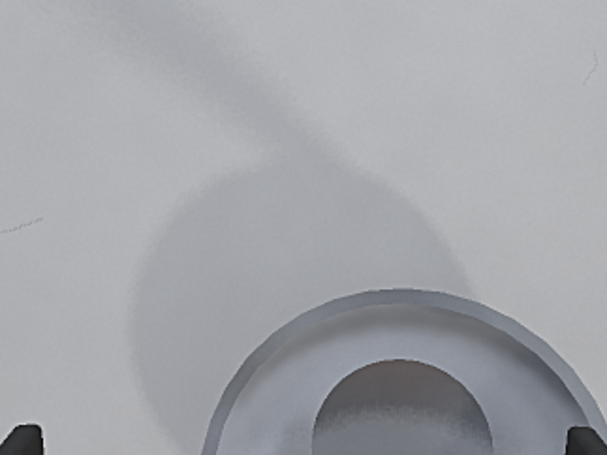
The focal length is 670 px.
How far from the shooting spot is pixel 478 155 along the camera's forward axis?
0.162 m

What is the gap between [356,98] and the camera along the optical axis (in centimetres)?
16.5

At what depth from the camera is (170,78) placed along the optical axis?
0.170 meters

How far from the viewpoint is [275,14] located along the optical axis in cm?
16.6

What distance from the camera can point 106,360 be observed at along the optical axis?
0.175 metres
